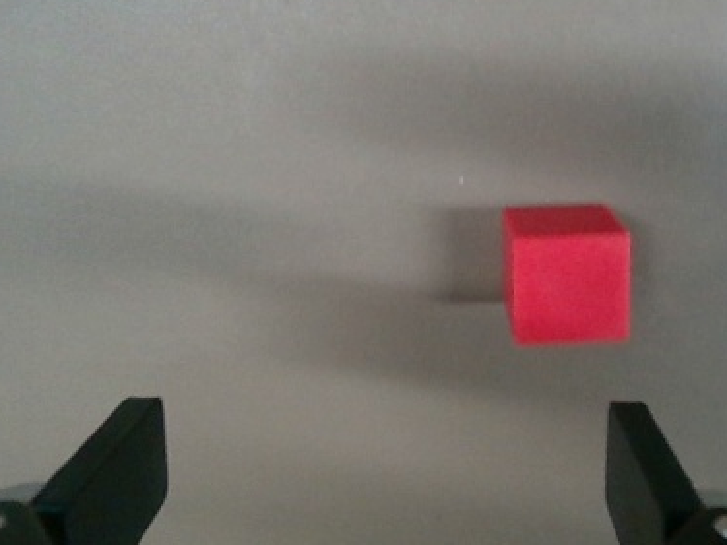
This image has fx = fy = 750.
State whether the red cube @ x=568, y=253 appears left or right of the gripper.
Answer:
right
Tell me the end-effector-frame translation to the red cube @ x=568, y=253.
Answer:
right by 4.8 cm, then up by 3.3 cm, then forward by 5.2 cm
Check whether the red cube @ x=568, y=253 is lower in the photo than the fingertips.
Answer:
no
